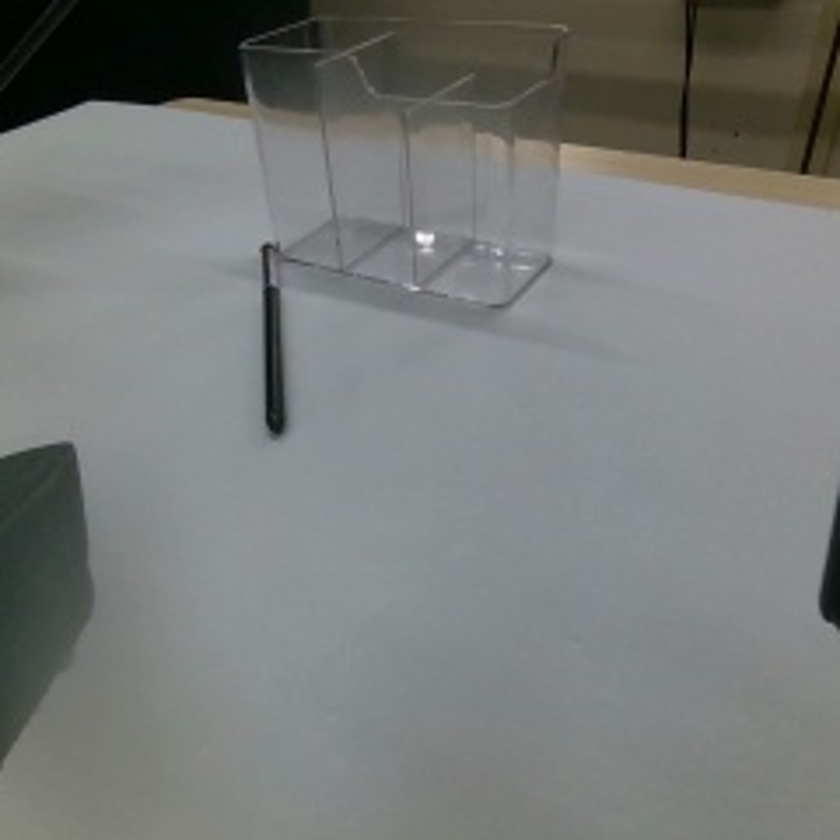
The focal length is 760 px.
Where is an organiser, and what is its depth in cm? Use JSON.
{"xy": [404, 106], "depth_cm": 29.2}
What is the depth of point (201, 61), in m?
1.18
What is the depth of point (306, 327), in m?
0.33
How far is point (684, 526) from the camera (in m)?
0.22
